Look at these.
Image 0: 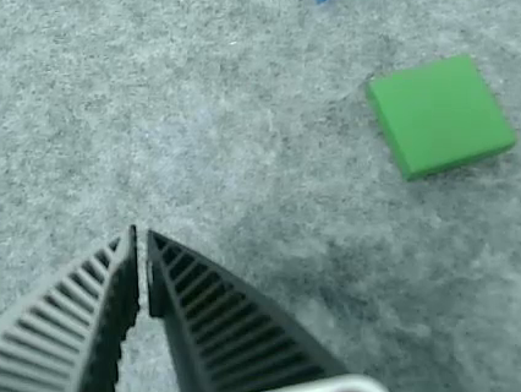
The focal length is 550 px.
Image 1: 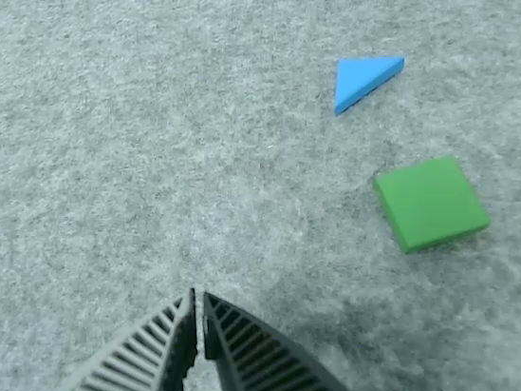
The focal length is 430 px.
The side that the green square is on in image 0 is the right.
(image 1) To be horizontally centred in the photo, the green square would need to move left.
